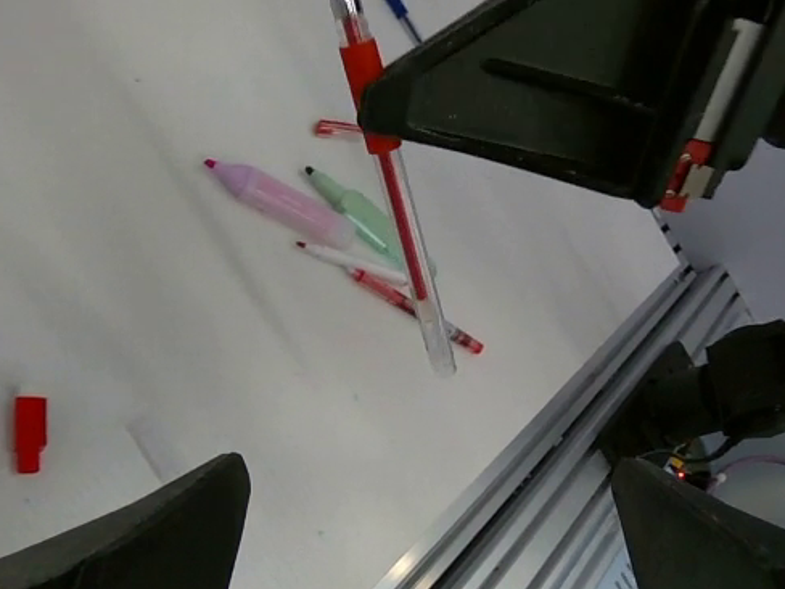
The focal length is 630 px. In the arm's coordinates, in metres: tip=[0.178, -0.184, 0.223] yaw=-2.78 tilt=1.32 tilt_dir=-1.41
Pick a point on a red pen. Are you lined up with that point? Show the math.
Red pen: at (374, 285)
Where the gripper would land, going straight down: (170, 556)
Gap right in the image ~ 0.102 m
Gap up in the image ~ 0.189 m
Image right, in the arm's axes = (cos(yaw), sin(yaw)) = (cos(-2.78), sin(-2.78)) = (-0.935, -0.354)
Image up, in the arm's axes = (-sin(yaw), cos(yaw)) = (0.354, -0.935)
Move = gap right * image right + gap up * image up = 0.102 * (-0.935, -0.354) + 0.189 * (0.354, -0.935) = (-0.028, -0.213) m
New position = tip + move = (0.178, -0.184) + (-0.028, -0.213) = (0.150, -0.397) m
Distance to move = sqrt((-0.028)**2 + (-0.213)**2) = 0.215 m
Lined up (within 0.02 m)? 0.215 >= 0.02, so no
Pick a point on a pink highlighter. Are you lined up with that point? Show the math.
Pink highlighter: at (309, 218)
Where the gripper would land, going straight down: (170, 556)
Gap right in the image ~ 0.048 m
Gap up in the image ~ 0.217 m
Image right, in the arm's axes = (cos(yaw), sin(yaw)) = (cos(-2.78), sin(-2.78)) = (-0.935, -0.354)
Image up, in the arm's axes = (-sin(yaw), cos(yaw)) = (0.354, -0.935)
Move = gap right * image right + gap up * image up = 0.048 * (-0.935, -0.354) + 0.217 * (0.354, -0.935) = (0.032, -0.220) m
New position = tip + move = (0.178, -0.184) + (0.032, -0.220) = (0.210, -0.404) m
Distance to move = sqrt(0.032**2 + (-0.220)**2) = 0.222 m
Lined up (within 0.02 m)? 0.222 >= 0.02, so no
